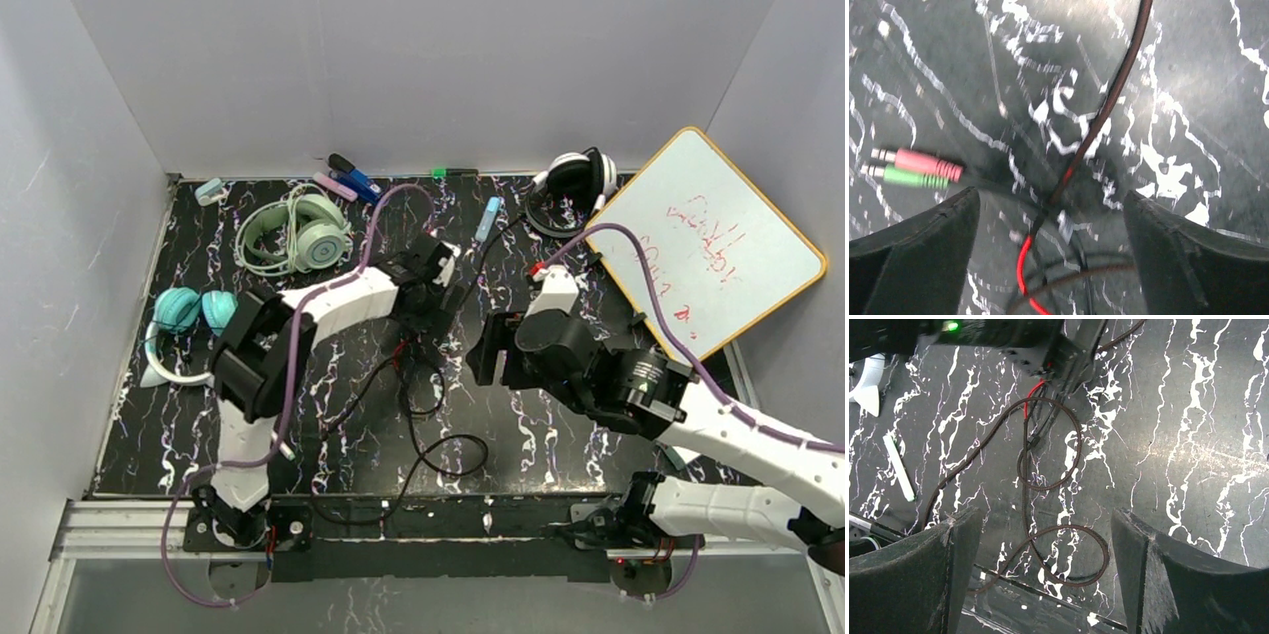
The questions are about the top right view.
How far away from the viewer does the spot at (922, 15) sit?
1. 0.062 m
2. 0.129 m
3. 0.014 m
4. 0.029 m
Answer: 2
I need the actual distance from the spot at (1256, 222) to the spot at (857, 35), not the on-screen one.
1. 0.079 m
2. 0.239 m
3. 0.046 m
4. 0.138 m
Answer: 2
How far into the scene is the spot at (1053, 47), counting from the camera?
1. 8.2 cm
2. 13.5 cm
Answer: 2
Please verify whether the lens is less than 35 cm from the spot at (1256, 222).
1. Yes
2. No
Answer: 1
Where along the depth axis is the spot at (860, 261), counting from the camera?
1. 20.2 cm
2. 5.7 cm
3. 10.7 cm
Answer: 2
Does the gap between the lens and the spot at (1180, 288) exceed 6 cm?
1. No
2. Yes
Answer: 2
